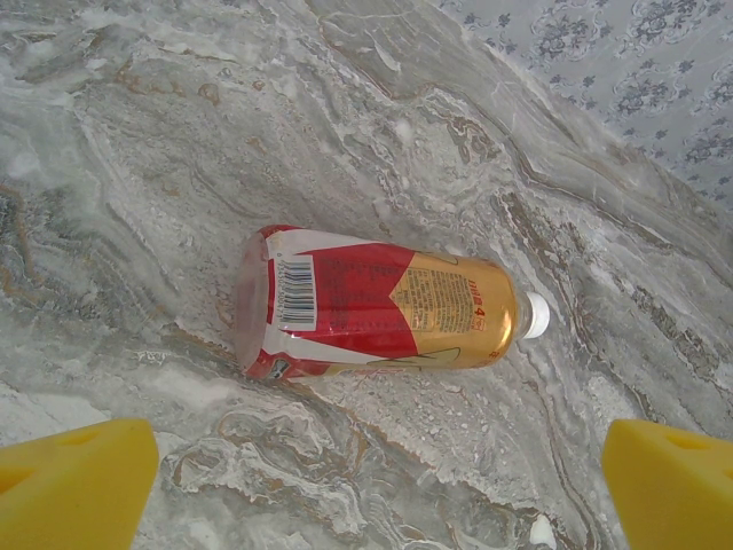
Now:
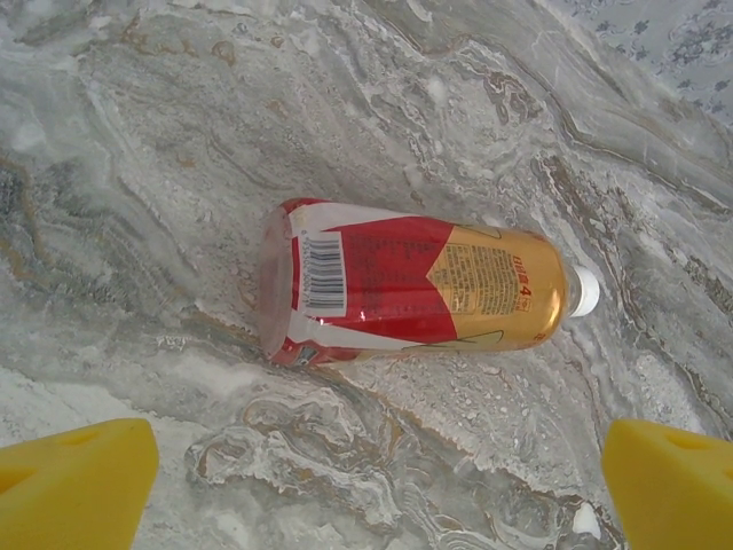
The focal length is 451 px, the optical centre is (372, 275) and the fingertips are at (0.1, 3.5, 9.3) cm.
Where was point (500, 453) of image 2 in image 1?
[461, 466]
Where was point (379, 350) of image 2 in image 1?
[347, 363]
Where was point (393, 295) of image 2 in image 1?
[359, 312]
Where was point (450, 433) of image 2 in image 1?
[414, 447]
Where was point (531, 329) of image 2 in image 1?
[486, 347]
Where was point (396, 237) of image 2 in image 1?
[363, 261]
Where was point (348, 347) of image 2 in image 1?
[318, 360]
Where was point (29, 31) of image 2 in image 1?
[29, 70]
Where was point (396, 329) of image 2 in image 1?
[362, 343]
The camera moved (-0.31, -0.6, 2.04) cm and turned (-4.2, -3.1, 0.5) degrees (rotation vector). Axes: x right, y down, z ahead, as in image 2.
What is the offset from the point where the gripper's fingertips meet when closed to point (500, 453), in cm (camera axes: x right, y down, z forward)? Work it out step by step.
In image 1: (461, 466)
Lens distortion: small
With the camera's turn undone = (461, 466) rotated by (4.2, 3.1, -0.5) degrees = (485, 429)
Parallax in y = 429 - 453 = -24 px
Pixels from centre = 429 - 275 = 154 px
Depth = (focal length · move down - pixels from centre · move ahead) / parallax = (451 · (-0.6) - 154 · 2.04) / (-24) = (-270.6 - 314.16) / (-24) = -584.76 / (-24) = 24.4 cm
Right of the camera = (x - centre x) · depth / focal length = (500 - 372) · 24.4 / 451 = 6.9 cm
Down from the camera = (y - centre y) · depth / focal length = (453 - 275) · 24.4 / 451 = 9.6 cm
Offset = (right, down, depth) - fingertips = (6.9, 9.6, 24.4) - (0.1, 3.5, 9.3) = (6.8, 6.1, 15.1) cm
If I closed now, would that point be between the fingertips? no
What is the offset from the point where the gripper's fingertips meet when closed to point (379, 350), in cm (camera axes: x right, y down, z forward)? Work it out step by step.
In image 1: (347, 363)
Lens distortion: small
With the camera's turn undone = (347, 363) rotated by (4.2, 3.1, -0.5) degrees = (372, 329)
Parallax in y = 329 - 350 = -21 px
Pixels from centre = 329 - 275 = 54 px
Depth = (focal length · move down - pixels from centre · move ahead) / parallax = (451 · (-0.6) - 54 · 2.04) / (-21) = (-270.6 - 110.16) / (-21) = -380.76 / (-21) = 18.1 cm
Right of the camera = (x - centre x) · depth / focal length = (379 - 372) · 18.1 / 451 = 0.3 cm
Down from the camera = (y - centre y) · depth / focal length = (350 - 275) · 18.1 / 451 = 3.0 cm
Offset = (right, down, depth) - fingertips = (0.3, 3.0, 18.1) - (0.1, 3.5, 9.3) = (0.2, -0.5, 8.8) cm
If I closed now, would that point be between the fingertips? no
